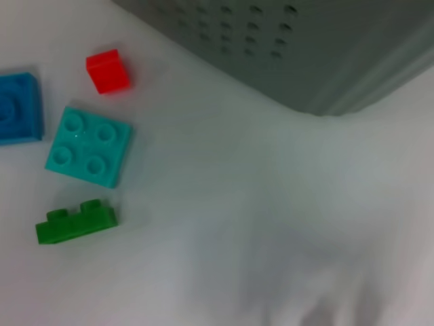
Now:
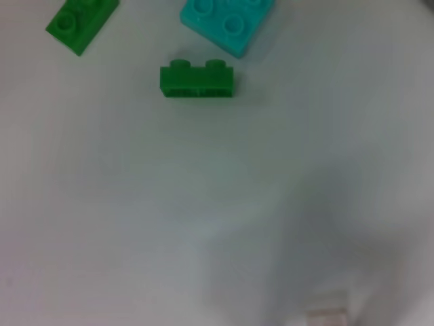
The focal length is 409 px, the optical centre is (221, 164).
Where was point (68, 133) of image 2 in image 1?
out of view
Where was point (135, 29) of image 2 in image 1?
[10, 188]
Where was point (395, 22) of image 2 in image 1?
[244, 116]
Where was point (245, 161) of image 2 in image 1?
[145, 281]
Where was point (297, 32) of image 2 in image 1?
[160, 149]
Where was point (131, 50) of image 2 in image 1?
[10, 209]
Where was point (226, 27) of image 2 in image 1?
[89, 168]
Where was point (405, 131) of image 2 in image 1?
[281, 211]
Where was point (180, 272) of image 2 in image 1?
out of view
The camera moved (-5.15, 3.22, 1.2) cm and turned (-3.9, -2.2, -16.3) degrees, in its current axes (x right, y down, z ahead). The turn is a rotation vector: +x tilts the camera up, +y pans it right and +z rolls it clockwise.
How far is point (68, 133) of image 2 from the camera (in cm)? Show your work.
In image 1: out of view, so can't triangulate
Estimated depth: about 18.9 cm
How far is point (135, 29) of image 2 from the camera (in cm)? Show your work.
In image 1: (10, 188)
Lens distortion: small
Without the rotation = (10, 188) rotated by (3.9, 2.2, 16.3) degrees = (34, 103)
Parallax in x = 34 - 135 = -101 px
Pixels from centre = 34 - 221 = -187 px
Depth = (focal length * move right - pixels from centre * move ahead) / parallax = (409 * (-5.15) - (-187) * 1.2) / (-101) = (-2106.35 - (-224.4)) / (-101) = -1881.95 / (-101) = 18.6 cm
